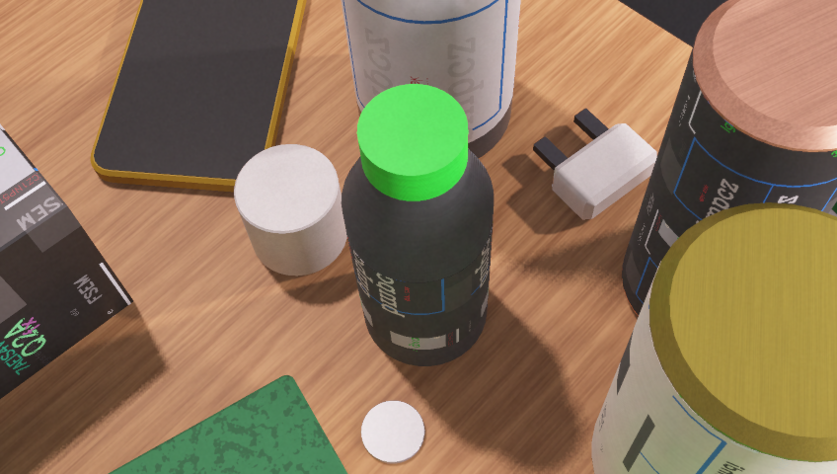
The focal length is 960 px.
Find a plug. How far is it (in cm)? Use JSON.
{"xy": [598, 165], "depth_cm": 37.2}
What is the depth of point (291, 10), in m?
0.424
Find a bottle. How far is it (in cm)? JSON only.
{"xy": [419, 226], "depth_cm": 27.1}
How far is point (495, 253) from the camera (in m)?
0.372
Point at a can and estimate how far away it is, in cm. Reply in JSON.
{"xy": [743, 126], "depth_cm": 24.0}
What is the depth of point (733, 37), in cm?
24.9
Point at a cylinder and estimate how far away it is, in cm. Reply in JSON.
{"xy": [291, 208], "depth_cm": 34.4}
